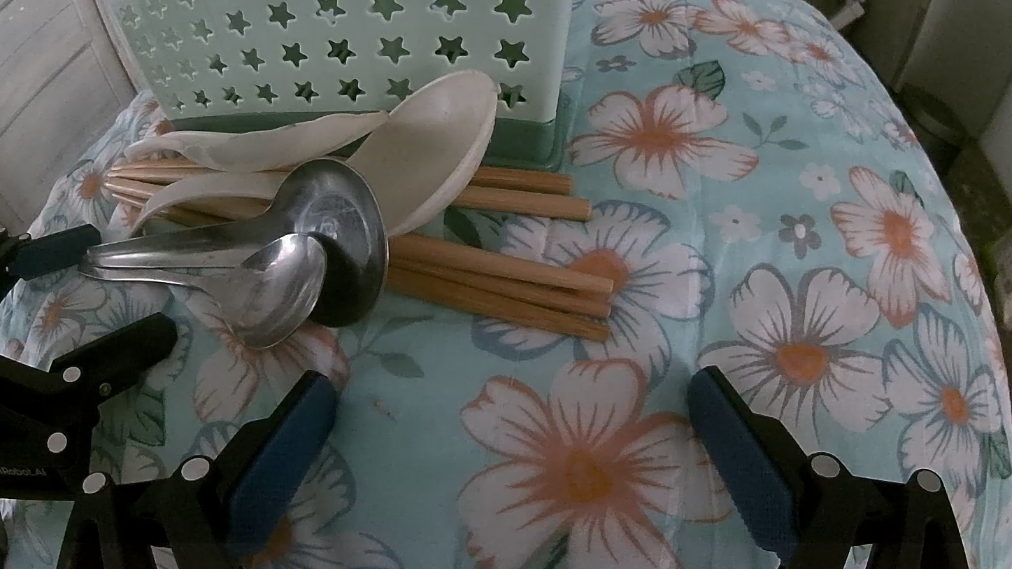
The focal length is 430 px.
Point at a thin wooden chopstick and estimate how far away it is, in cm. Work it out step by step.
Pixel: (554, 299)
Endpoints: (401, 268), (610, 310)
Size in pixels = √((610 − 401)² + (310 − 268)²) = 213 px
Physical size ≈ 5.7 cm
Distance = focal length × physical size ÷ size in pixels = 430 × 5.7 ÷ 213 = 11.5 cm
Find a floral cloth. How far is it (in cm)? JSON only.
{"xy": [515, 523], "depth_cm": 8.2}
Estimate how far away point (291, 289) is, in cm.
8.6
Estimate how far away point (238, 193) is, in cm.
9.2
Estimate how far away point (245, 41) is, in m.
0.104
